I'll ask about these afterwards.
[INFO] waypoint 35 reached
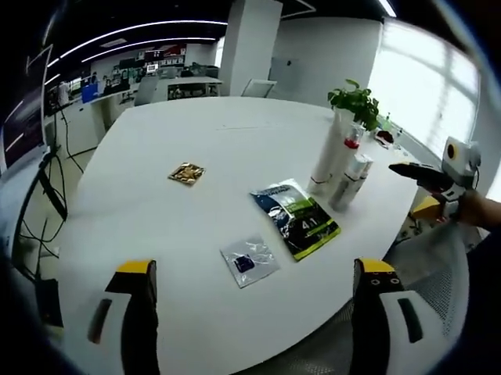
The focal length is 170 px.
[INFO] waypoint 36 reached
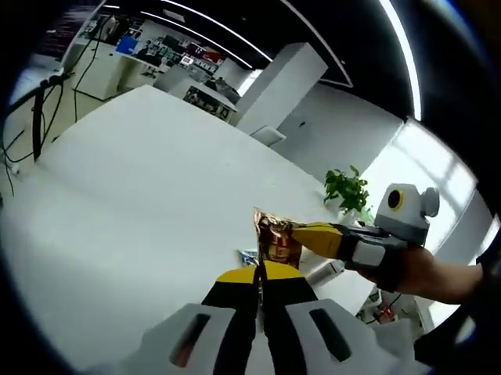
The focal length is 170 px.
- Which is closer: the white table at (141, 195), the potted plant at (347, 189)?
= white table
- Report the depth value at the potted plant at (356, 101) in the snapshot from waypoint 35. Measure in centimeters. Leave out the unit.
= 75.7
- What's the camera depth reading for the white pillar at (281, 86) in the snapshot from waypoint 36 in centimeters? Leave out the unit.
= 251.1
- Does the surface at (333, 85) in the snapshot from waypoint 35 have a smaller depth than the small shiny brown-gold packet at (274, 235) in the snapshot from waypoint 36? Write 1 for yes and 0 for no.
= 0
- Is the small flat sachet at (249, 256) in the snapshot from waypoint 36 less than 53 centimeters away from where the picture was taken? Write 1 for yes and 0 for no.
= 1
